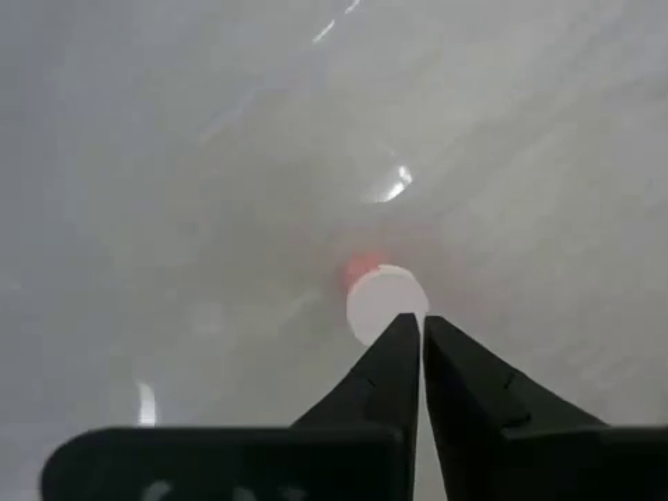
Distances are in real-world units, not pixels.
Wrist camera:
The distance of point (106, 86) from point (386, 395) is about 18.5cm.
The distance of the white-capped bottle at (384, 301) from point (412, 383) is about 7.9cm.
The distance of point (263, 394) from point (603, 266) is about 17.9cm.
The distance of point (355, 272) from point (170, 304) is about 8.5cm.
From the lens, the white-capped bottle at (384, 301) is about 15.0cm away.
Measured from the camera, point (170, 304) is 21.1cm away.
